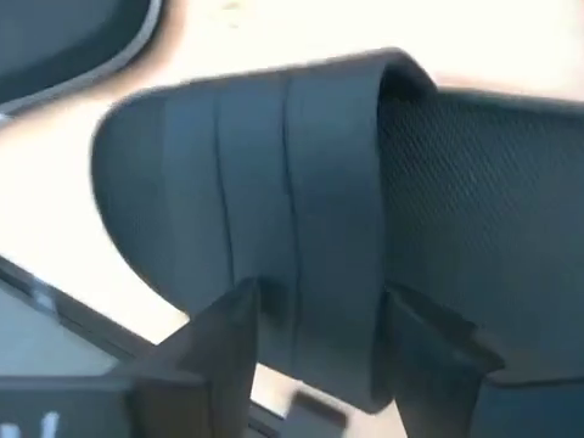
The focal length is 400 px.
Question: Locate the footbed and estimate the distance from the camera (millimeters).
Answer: (531, 208), 112 mm

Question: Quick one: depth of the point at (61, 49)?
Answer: 165 mm

